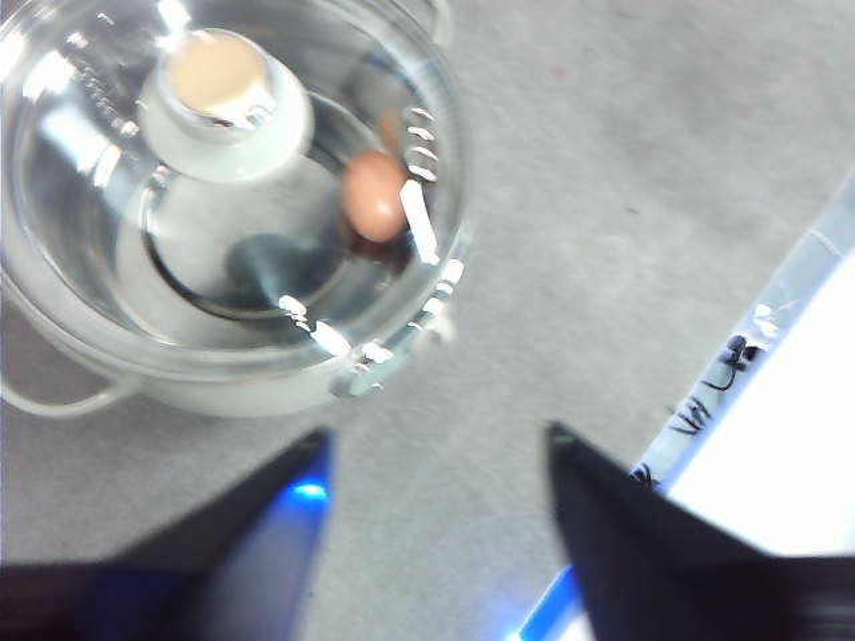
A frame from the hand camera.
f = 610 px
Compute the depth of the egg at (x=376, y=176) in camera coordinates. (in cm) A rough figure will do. 37cm
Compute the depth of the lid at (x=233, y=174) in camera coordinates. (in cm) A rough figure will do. 27cm
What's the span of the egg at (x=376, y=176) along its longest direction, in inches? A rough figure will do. 2in
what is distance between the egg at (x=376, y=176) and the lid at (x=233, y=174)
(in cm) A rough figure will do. 12cm
